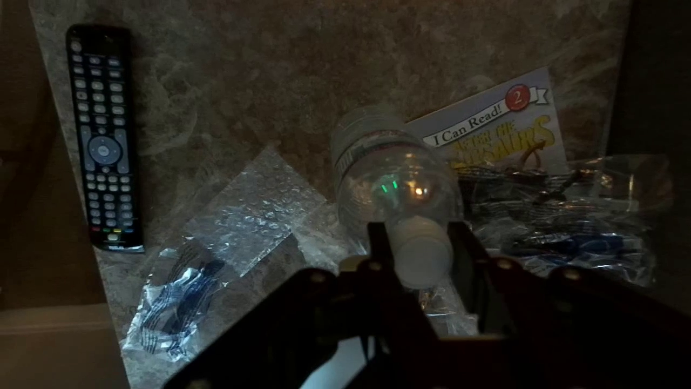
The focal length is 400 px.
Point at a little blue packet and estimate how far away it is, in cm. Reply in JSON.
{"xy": [183, 307], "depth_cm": 41.0}
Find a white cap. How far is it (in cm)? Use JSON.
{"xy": [424, 260], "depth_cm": 16.1}
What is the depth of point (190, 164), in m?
0.393
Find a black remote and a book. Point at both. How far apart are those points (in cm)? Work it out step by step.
Black remote: pixel (106, 146), depth ≈ 36.0 cm
Book: pixel (475, 121), depth ≈ 39.7 cm
Difference in the image plane ≈ 34.9 cm
Depth difference = 39.7 - 36.0 = 3.7 cm
Straight-line distance = sqrt(difference in the image plane^2 + depth difference^2) = sqrt(34.9^2 + 3.7^2) = 35.1 cm
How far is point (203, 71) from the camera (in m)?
0.366
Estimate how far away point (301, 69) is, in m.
0.371
